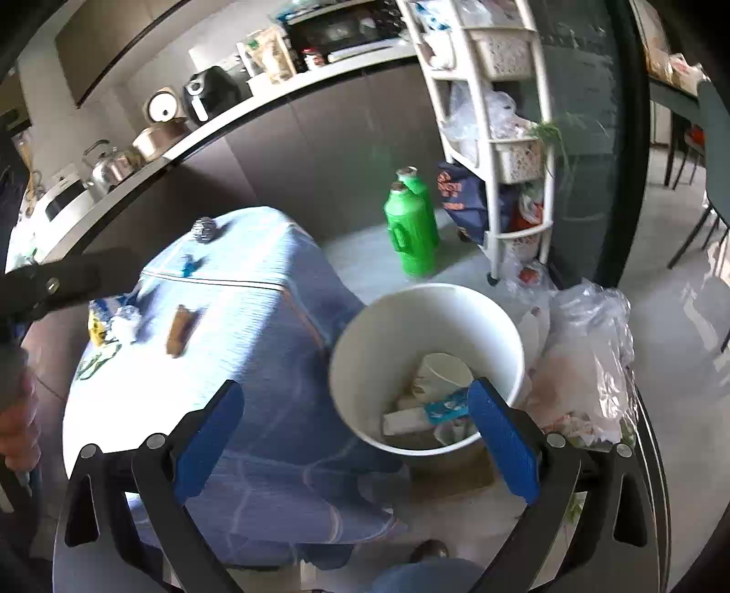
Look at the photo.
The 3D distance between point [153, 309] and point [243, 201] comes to 94.1 cm.
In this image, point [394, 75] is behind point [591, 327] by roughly 28.2 cm.
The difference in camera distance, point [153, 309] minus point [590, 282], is -17.3 cm.
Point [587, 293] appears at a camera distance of 52.5 cm.
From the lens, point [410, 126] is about 93.4 cm away.
